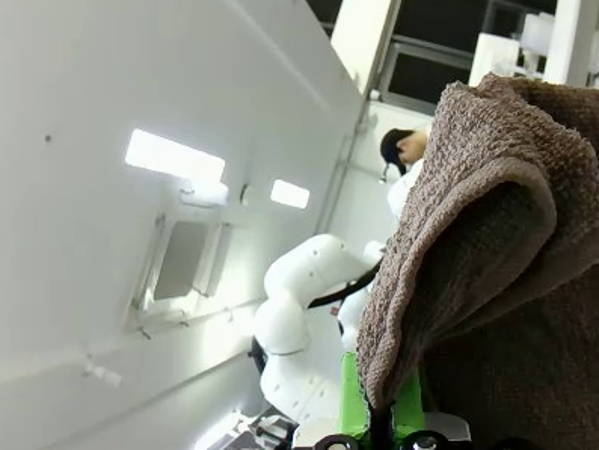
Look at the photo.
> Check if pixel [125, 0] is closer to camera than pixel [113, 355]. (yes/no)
Yes
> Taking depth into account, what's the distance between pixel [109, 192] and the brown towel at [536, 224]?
2.62 m
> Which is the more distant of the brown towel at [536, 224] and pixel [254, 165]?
Pixel [254, 165]
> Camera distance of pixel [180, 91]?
2.87 m
